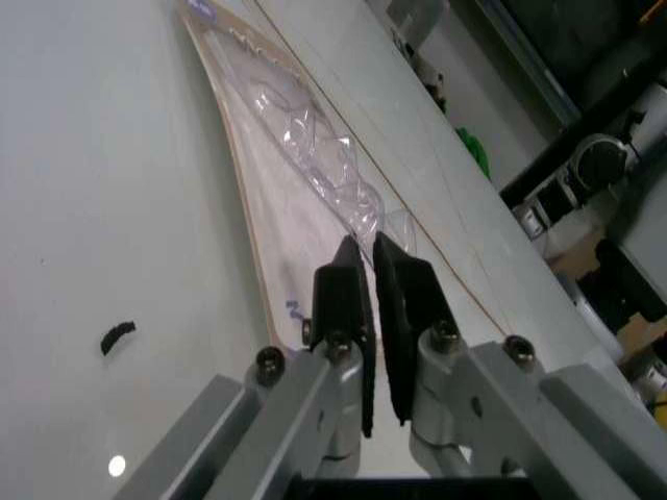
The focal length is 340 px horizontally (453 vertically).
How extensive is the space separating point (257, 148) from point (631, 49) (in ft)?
6.50

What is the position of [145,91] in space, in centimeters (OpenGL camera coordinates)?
(-8.0, 5.1, -14.4)

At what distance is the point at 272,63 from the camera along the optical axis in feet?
0.69

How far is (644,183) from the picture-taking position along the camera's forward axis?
0.53 meters

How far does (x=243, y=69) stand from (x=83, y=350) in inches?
5.62

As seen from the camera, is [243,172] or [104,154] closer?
[104,154]

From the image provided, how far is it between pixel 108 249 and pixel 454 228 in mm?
275

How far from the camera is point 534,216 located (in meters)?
0.64

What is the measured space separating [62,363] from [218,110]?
110 millimetres

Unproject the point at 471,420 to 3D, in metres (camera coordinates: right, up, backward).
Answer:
(0.033, -0.030, -0.077)

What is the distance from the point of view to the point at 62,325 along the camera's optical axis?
8.8cm

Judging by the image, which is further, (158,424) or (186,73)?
(186,73)

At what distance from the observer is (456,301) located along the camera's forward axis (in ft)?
0.80

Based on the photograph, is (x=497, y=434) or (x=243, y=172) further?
(x=243, y=172)

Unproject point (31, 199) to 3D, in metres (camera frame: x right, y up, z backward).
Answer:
(-0.087, 0.011, -0.097)

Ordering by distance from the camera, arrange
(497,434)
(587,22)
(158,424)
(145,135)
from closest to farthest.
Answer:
1. (497,434)
2. (158,424)
3. (145,135)
4. (587,22)

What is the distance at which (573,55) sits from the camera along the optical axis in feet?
5.19

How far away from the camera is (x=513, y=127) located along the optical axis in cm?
188.6

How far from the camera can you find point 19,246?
0.09 meters

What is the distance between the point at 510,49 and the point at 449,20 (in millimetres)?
372

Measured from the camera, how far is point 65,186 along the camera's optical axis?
10.4cm

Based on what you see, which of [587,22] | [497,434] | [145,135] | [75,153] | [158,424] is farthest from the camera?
[587,22]

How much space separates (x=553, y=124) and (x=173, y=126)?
2.11 meters
